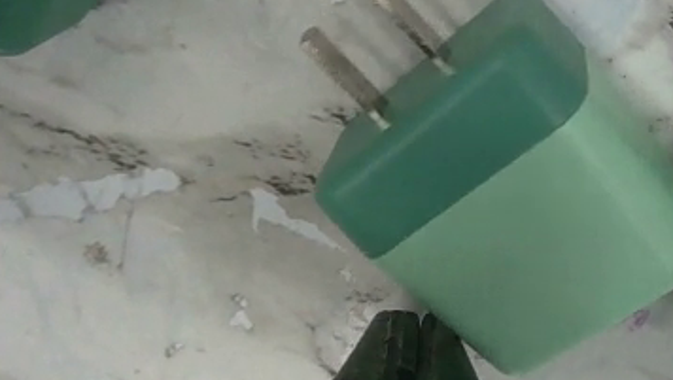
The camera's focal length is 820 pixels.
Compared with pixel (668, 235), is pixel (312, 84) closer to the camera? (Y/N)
N.
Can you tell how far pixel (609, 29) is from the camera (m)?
0.123
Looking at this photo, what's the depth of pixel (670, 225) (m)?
0.109
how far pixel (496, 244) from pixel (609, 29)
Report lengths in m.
0.039
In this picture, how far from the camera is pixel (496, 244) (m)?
0.114
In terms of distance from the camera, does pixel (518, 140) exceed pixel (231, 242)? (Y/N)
N.
